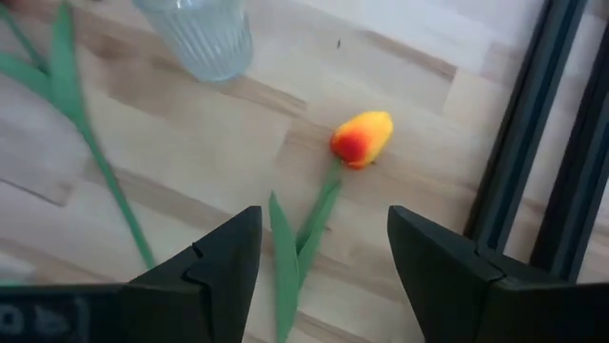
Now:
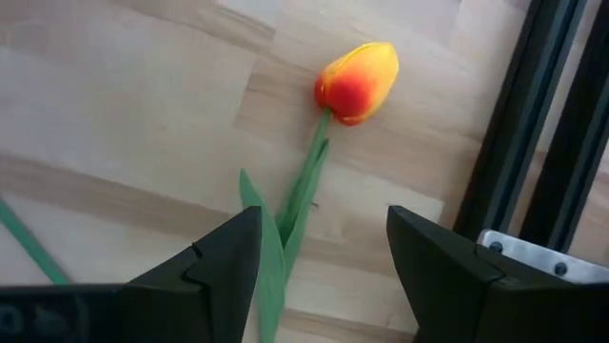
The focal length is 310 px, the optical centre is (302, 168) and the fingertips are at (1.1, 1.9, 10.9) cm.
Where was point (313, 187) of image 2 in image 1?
[326, 213]
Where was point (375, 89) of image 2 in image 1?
[371, 142]
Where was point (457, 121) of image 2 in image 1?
[453, 173]
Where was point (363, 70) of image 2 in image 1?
[361, 129]
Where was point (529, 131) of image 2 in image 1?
[513, 180]
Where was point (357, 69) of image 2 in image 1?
[357, 128]
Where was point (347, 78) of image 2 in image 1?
[349, 134]
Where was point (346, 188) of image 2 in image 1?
[355, 219]
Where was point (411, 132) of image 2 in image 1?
[409, 179]
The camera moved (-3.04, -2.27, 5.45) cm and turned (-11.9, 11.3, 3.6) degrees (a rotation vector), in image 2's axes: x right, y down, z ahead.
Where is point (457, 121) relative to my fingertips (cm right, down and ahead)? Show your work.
Same point in image 1: (453, 173)
Lens distortion: small
With the camera's turn undone = (453, 173) rotated by (11.9, -11.3, -3.6) degrees = (383, 102)
Shift in x = 383 - 457 = -74 px
Pixels from centre = 383 - 302 = 81 px
Depth = (focal length * move right - pixels from centre * move ahead) / shift = (310 * (-3.04) - 81 * 5.45) / (-74) = (-942.4 - 441.45) / (-74) = -1383.85 / (-74) = 18.7 cm
Right of the camera = (x - centre x) * depth / focal length = (457 - 302) * 18.7 / 310 = 9.3 cm
Down from the camera = (y - centre y) * depth / focal length = (121 - 168) * 18.7 / 310 = -2.8 cm
Offset = (right, down, depth) - fingertips = (9.3, -2.8, 18.7) - (1.1, 1.9, 10.9) = (8.2, -4.7, 7.8) cm
Between the fingers? no
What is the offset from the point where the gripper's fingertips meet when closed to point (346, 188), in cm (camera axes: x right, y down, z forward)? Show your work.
Same point in image 1: (355, 219)
Lens distortion: small
With the camera's turn undone = (355, 219) rotated by (11.9, -11.3, -3.6) degrees = (294, 152)
Shift in x = 294 - 346 = -52 px
Pixels from centre = 294 - 302 = -8 px
Depth = (focal length * move right - pixels from centre * move ahead) / shift = (310 * (-3.04) - (-8) * 5.45) / (-52) = (-942.4 - (-43.6)) / (-52) = -898.8 / (-52) = 17.3 cm
Right of the camera = (x - centre x) * depth / focal length = (346 - 302) * 17.3 / 310 = 2.5 cm
Down from the camera = (y - centre y) * depth / focal length = (188 - 168) * 17.3 / 310 = 1.1 cm
Offset = (right, down, depth) - fingertips = (2.5, 1.1, 17.3) - (1.1, 1.9, 10.9) = (1.4, -0.8, 6.4) cm
Between the fingers? no
